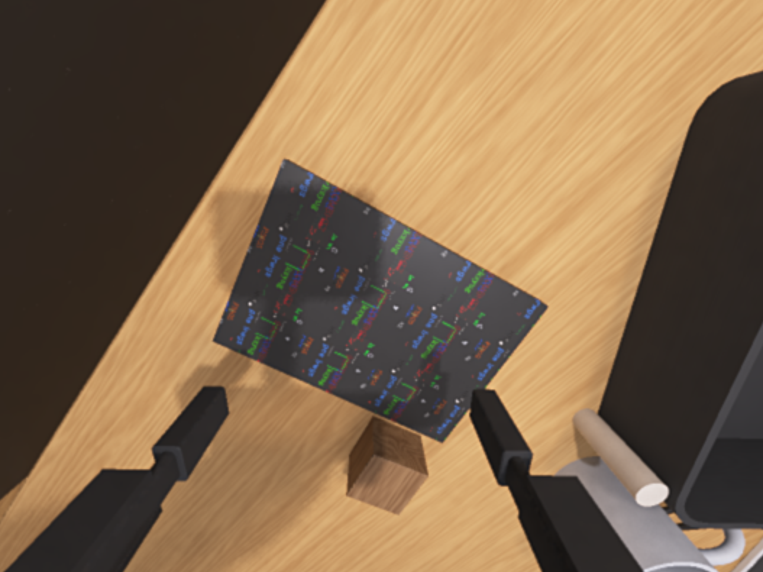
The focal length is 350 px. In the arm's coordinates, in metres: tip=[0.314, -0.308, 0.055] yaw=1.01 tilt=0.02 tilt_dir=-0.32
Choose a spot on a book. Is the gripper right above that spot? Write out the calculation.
Book: at (369, 307)
Going straight down, the gripper lands at: (356, 322)
Error right in the picture ≈ 0.009 m
Error up in the picture ≈ 0.010 m
Picture right, in the arm's axes = (cos(yaw), sin(yaw)) = (cos(1.01), sin(1.01)) = (0.532, 0.847)
Picture up, in the arm's axes = (-sin(yaw), cos(yaw)) = (-0.847, 0.532)
Move = error right × picture right + error up × picture up = 0.009 × (0.532, 0.847) + 0.010 × (-0.847, 0.532) = (-0.004, 0.013) m
Target = tip + move = (0.314, -0.308) + (-0.004, 0.013) = (0.310, -0.295) m
Length of the move = √((-0.004)² + 0.013²) = 0.014 m
Lined up (within 0.02 m)? 0.014 < 0.02, so yes
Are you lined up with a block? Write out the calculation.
Block: at (385, 467)
Going straight down, the gripper lands at: (356, 322)
Error right in the picture ≈ 0.021 m
Error up in the picture ≈ -0.101 m
Picture right, in the arm's axes = (cos(yaw), sin(yaw)) = (cos(1.01), sin(1.01)) = (0.532, 0.847)
Picture up, in the arm's axes = (-sin(yaw), cos(yaw)) = (-0.847, 0.532)
Move = error right × picture right + error up × picture up = 0.021 × (0.532, 0.847) + (-0.101) × (-0.847, 0.532) = (0.097, -0.036) m
Target = tip + move = (0.314, -0.308) + (0.097, -0.036) = (0.411, -0.344) m
Length of the move = √(0.097² + (-0.036)²) = 0.103 m
Lined up (within 0.02 m)? 0.103 ≥ 0.02, so no
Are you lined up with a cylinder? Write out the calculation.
Cylinder: at (620, 459)
Going straight down, the gripper lands at: (356, 322)
Error right in the picture ≈ 0.179 m
Error up in the picture ≈ -0.085 m
Picture right, in the arm's axes = (cos(yaw), sin(yaw)) = (cos(1.01), sin(1.01)) = (0.532, 0.847)
Picture up, in the arm's axes = (-sin(yaw), cos(yaw)) = (-0.847, 0.532)
Move = error right × picture right + error up × picture up = 0.179 × (0.532, 0.847) + (-0.085) × (-0.847, 0.532) = (0.167, 0.106) m
Target = tip + move = (0.314, -0.308) + (0.167, 0.106) = (0.481, -0.202) m
Length of the move = √(0.167² + 0.106²) = 0.198 m
Lined up (within 0.02 m)? 0.198 ≥ 0.02, so no
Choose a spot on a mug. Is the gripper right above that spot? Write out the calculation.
Mug: at (660, 543)
Going straight down, the gripper lands at: (356, 322)
Error right in the picture ≈ 0.203 m
Error up in the picture ≈ -0.132 m
Picture right, in the arm's axes = (cos(yaw), sin(yaw)) = (cos(1.01), sin(1.01)) = (0.532, 0.847)
Picture up, in the arm's axes = (-sin(yaw), cos(yaw)) = (-0.847, 0.532)
Move = error right × picture right + error up × picture up = 0.203 × (0.532, 0.847) + (-0.132) × (-0.847, 0.532) = (0.220, 0.102) m
Target = tip + move = (0.314, -0.308) + (0.220, 0.102) = (0.534, -0.206) m
Length of the move = √(0.220² + 0.102²) = 0.242 m
Lined up (within 0.02 m)? 0.242 ≥ 0.02, so no
